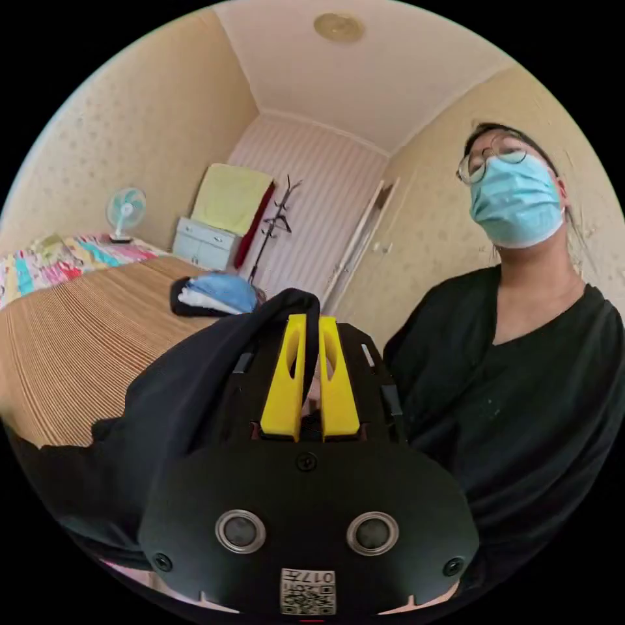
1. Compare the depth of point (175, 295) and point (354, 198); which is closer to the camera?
point (175, 295)
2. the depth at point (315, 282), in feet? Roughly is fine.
9 feet
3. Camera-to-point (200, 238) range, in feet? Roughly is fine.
6 feet
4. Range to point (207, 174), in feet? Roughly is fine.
5 feet
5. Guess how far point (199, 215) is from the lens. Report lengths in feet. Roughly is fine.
6 feet
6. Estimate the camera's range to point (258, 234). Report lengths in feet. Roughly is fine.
8 feet
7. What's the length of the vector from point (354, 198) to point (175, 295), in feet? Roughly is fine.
8 feet
